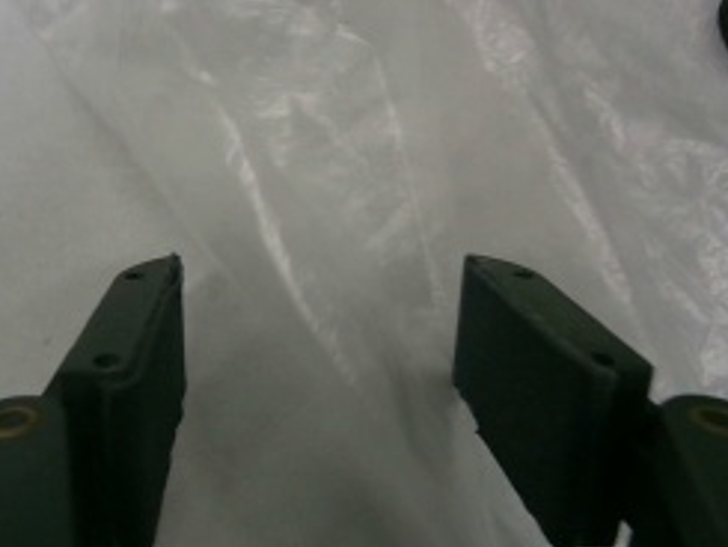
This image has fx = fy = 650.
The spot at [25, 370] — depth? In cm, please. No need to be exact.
Looks like 11 centimeters.

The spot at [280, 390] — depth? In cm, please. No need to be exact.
Looks like 11 centimeters.

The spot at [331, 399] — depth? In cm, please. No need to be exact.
Looks like 11 centimeters.

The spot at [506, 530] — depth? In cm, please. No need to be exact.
Looks like 11 centimeters.

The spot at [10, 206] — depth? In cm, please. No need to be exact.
Looks like 11 centimeters.

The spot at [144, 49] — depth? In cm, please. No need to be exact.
Looks like 12 centimeters.

